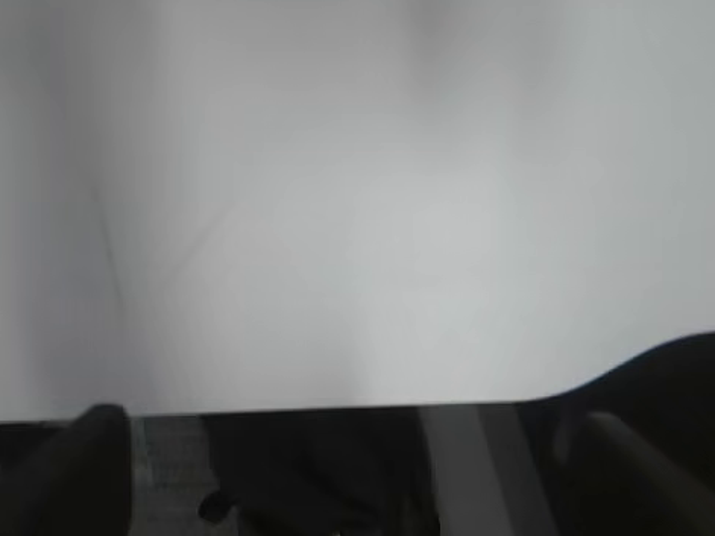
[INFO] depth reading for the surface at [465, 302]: 24cm
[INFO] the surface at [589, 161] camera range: 22cm
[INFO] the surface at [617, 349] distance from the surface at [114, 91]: 18cm
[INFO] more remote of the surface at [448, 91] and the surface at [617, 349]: The surface at [617, 349]
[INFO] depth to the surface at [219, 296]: 24cm
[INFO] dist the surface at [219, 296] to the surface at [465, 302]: 8cm
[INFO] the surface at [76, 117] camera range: 22cm
